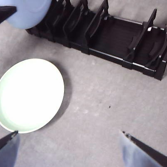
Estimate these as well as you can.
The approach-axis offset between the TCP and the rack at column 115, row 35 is 37.9 cm.
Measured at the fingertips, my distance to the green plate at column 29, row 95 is 38.6 cm.
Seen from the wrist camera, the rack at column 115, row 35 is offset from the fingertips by 10.7 cm right.
